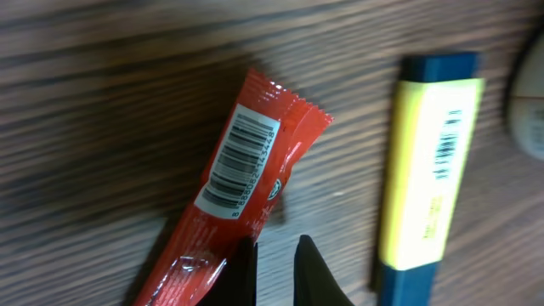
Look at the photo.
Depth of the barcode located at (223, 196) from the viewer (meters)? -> 0.084 m
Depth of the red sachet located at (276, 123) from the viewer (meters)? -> 0.081 m
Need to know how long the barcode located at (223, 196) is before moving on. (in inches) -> 1.4 in
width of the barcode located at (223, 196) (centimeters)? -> 1.4 cm
